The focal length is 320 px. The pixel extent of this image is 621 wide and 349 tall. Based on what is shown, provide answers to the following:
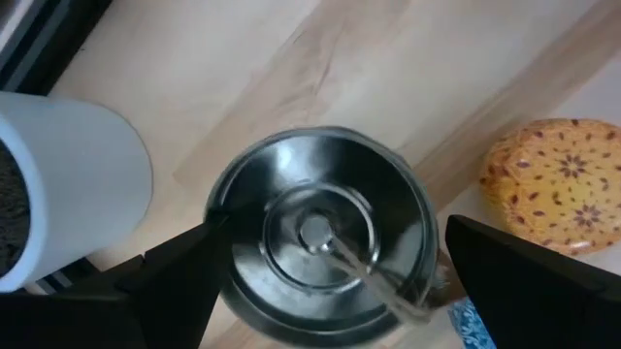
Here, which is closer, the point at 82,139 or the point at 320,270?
the point at 320,270

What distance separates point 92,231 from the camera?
5.96 inches

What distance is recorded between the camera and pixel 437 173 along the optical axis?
17.1cm

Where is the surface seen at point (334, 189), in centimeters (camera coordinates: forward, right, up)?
(9.9, 0.7, -0.4)

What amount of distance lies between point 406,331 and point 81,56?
0.807 ft

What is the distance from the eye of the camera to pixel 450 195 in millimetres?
172

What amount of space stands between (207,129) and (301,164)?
0.330 ft

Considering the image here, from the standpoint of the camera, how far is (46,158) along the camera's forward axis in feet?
0.418

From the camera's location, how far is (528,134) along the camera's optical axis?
13.8 centimetres

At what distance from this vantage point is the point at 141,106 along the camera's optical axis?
18.1cm

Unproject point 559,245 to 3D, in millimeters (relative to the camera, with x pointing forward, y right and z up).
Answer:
(138, 110, -30)

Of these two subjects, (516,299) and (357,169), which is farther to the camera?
(357,169)

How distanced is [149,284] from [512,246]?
8.5cm

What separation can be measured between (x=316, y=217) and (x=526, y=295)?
57 mm

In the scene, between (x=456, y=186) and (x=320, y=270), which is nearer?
(x=320, y=270)

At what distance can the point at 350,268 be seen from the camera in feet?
0.323

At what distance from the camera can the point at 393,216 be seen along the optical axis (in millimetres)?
98

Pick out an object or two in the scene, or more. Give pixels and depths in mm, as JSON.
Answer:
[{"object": "orange holder", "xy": [558, 185], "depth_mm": 133}, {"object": "white plant pot", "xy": [68, 194], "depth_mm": 133}, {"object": "shiny silver cup", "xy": [321, 233], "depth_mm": 97}]
